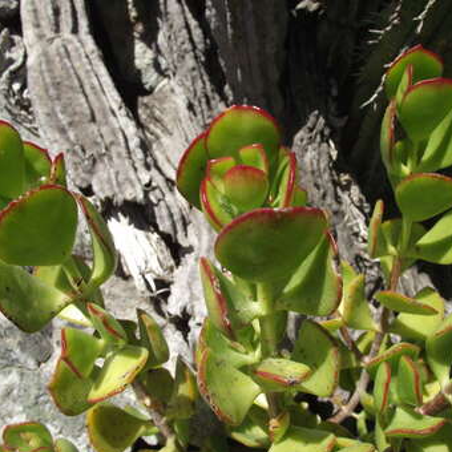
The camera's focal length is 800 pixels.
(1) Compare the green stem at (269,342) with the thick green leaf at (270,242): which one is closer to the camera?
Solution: the thick green leaf
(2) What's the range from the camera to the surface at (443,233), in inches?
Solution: Around 15.0 inches.
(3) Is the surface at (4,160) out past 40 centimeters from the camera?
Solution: no
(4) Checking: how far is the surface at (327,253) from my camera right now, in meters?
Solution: Depth: 0.313 meters.
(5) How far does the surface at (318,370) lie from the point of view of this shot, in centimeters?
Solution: Estimated at 33.6 centimeters.
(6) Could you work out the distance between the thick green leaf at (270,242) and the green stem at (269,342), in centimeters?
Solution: Best guess: 7.2 centimeters.
